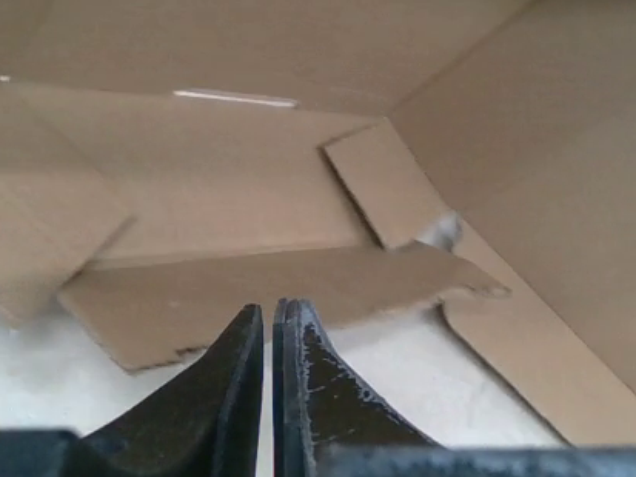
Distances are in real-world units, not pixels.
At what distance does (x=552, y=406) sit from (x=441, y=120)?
0.142 metres

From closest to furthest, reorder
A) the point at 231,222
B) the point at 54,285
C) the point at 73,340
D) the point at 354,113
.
the point at 54,285 → the point at 73,340 → the point at 231,222 → the point at 354,113

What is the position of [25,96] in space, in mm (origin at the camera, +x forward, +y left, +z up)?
(210, 95, 46)

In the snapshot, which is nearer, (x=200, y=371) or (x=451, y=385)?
(x=200, y=371)

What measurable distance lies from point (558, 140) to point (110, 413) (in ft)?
0.686

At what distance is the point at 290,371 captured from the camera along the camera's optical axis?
102 mm

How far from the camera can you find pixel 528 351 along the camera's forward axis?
1.043 ft

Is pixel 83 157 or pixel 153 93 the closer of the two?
pixel 83 157

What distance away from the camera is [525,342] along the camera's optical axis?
318mm

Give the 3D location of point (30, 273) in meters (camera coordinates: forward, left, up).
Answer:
(0.189, 0.083, -0.010)

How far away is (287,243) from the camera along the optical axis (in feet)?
0.870

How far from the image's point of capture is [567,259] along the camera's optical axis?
1.039ft

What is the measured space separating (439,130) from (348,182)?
0.058 metres

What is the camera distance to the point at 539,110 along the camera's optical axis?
0.281 metres

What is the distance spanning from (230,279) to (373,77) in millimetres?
109

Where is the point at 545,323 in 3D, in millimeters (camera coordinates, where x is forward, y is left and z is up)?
(332, -113, -42)

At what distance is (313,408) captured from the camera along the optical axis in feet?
0.288

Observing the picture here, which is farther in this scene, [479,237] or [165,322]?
[479,237]

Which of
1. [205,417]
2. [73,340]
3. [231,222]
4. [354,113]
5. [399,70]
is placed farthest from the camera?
[354,113]

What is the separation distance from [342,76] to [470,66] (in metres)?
0.060

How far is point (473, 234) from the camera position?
12.74 inches

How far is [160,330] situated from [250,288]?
0.147 ft

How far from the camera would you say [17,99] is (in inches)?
8.17
